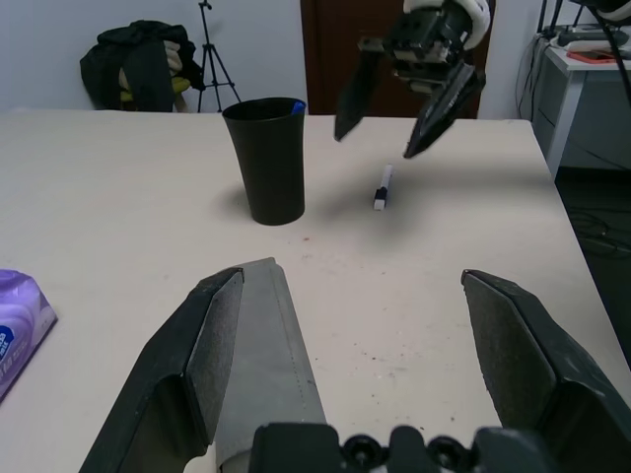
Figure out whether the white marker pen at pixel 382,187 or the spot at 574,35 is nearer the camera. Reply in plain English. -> When the spot at 574,35 and the white marker pen at pixel 382,187 are compared by distance to the camera, the closer is the white marker pen at pixel 382,187.
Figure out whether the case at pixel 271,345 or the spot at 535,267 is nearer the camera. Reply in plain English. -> When the spot at 535,267 and the case at pixel 271,345 are compared by distance to the camera, the closer is the case at pixel 271,345.
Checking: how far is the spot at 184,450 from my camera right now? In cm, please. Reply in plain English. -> The spot at 184,450 lies at roughly 8.0 centimetres from the camera.
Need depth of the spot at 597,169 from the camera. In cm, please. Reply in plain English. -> The spot at 597,169 is at a depth of 188.3 centimetres.
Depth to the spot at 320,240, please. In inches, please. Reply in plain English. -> In camera coordinates, the spot at 320,240 has a depth of 14.9 inches.
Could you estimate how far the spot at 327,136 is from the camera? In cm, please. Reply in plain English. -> The distance between the lens and the spot at 327,136 is 63.0 centimetres.
